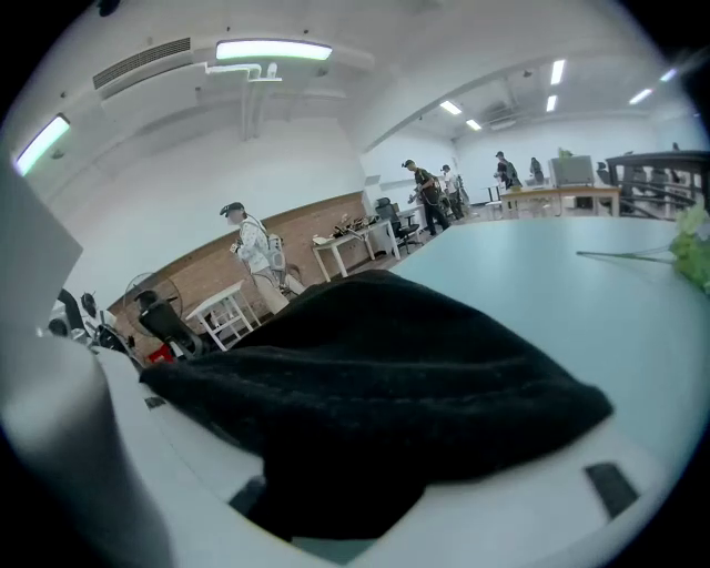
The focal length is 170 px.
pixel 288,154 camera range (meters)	2.24
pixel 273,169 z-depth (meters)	2.16
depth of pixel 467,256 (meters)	0.33
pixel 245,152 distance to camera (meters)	1.88
